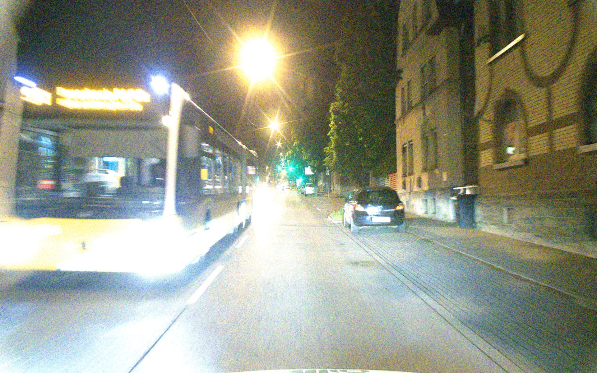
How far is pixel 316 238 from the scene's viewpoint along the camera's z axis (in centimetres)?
1504

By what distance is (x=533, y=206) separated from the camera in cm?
1238

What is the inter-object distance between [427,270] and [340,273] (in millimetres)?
1597

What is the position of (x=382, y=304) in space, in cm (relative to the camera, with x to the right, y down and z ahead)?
(103, 152, 659)

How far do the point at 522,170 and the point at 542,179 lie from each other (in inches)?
40.5

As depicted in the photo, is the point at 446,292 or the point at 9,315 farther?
the point at 446,292

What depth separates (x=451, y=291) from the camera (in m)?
7.53

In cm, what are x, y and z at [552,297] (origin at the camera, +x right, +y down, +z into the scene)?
(338, 148, 683)

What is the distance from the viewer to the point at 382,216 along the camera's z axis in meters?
15.6

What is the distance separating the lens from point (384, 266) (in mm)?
9774

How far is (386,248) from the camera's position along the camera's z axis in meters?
12.6

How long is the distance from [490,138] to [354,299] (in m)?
9.94

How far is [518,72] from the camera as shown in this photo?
1326 cm

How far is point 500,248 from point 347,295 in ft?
19.2

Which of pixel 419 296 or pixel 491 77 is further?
pixel 491 77

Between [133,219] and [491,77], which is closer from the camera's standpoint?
[133,219]

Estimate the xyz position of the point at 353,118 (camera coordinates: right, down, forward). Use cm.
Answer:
(215, -266, 2173)

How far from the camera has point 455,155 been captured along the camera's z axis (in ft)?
62.4

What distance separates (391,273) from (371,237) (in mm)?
6133

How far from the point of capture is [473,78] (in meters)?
19.2

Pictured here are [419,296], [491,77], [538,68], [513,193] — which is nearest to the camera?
[419,296]

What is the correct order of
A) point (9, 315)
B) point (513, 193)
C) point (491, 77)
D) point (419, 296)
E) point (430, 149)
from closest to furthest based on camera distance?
1. point (9, 315)
2. point (419, 296)
3. point (513, 193)
4. point (491, 77)
5. point (430, 149)

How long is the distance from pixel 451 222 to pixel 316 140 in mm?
35336
